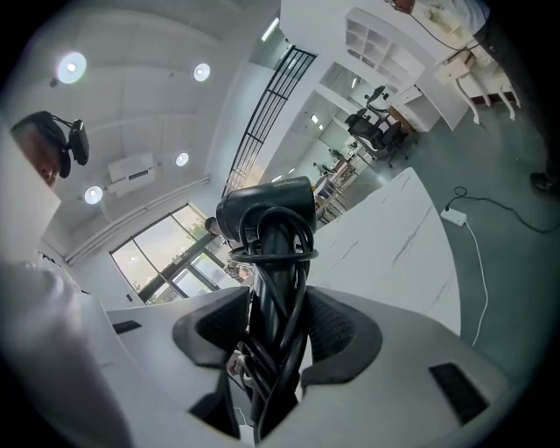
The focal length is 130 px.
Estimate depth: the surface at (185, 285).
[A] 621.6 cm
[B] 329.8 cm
[B] 329.8 cm
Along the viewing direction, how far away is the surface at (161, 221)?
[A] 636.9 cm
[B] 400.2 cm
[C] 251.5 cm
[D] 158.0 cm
[B] 400.2 cm
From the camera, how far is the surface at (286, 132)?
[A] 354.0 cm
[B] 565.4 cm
[A] 354.0 cm
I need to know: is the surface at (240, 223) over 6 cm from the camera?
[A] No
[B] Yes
[B] Yes
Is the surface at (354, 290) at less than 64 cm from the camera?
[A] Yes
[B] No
[A] Yes
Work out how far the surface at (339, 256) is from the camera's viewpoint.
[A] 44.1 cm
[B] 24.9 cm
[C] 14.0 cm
[A] 44.1 cm
